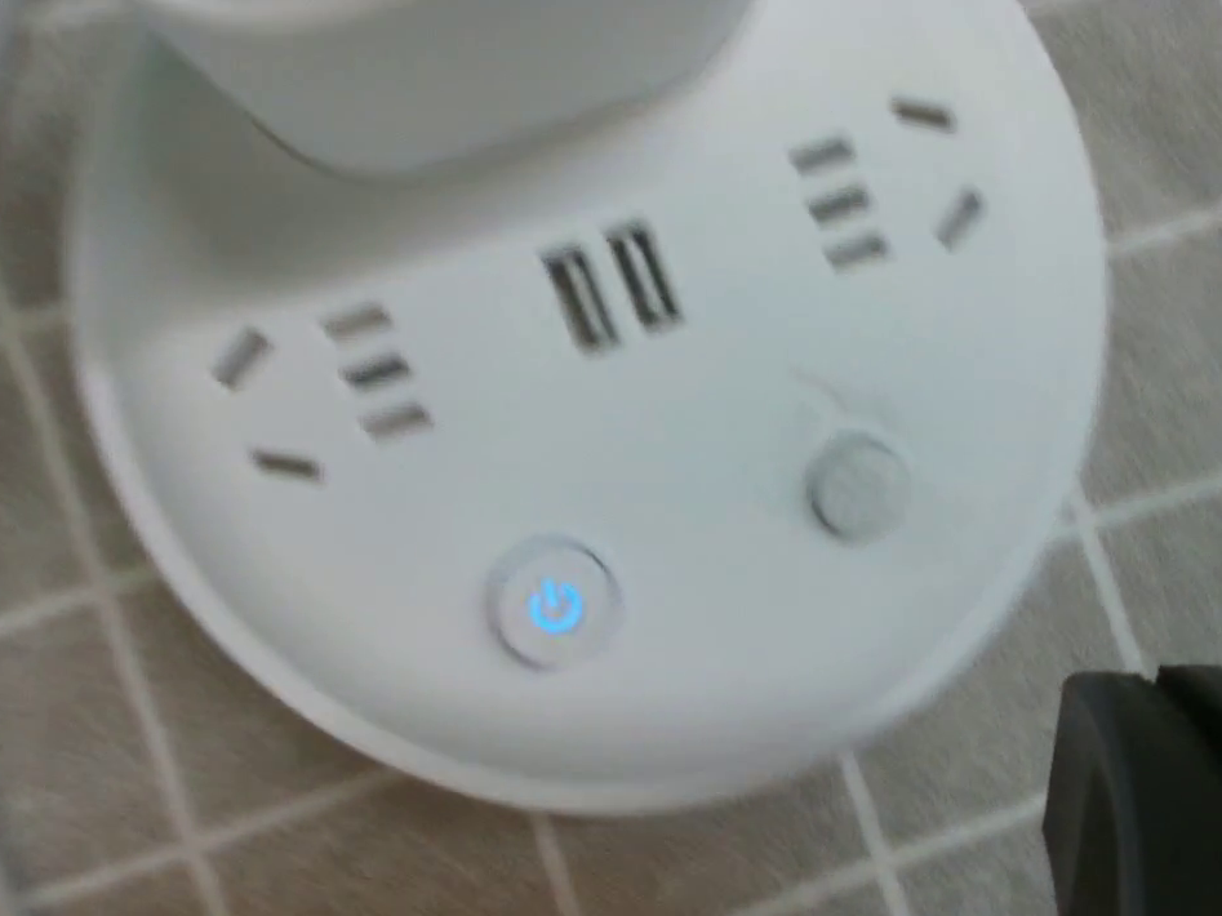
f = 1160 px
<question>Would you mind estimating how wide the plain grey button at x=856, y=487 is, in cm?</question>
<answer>1.4 cm</answer>
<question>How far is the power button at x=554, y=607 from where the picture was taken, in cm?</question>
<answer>15.4 cm</answer>
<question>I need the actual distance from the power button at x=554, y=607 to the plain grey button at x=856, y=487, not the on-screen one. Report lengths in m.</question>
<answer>0.044 m</answer>
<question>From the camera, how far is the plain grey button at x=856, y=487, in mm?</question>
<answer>158 mm</answer>
